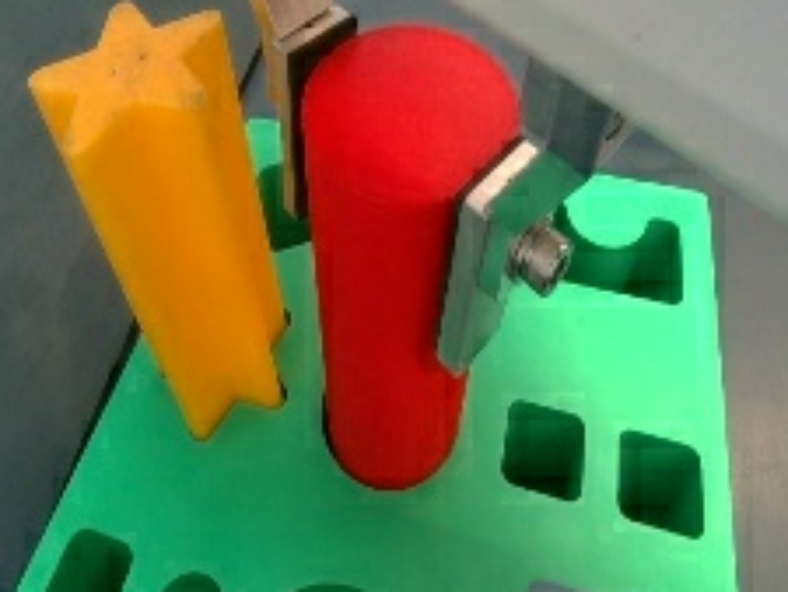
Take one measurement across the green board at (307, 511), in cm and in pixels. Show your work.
Actual size ≈ 23.9 cm
Edge pixels: (50, 531), (727, 481)
Size in pixels = √((727 - 50)² + (531 - 481)²) = 679 px
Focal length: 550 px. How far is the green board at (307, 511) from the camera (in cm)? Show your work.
Distance from the camera = focal length · actual size / size in pixels = 550 · 23.9 / 679 = 19.4 cm
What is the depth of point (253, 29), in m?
0.417
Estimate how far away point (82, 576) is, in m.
0.202
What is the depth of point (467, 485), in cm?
19.3
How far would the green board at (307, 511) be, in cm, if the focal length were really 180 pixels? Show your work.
Distance from the camera = focal length · actual size / size in pixels = 180 · 23.9 / 679 = 6.3 cm
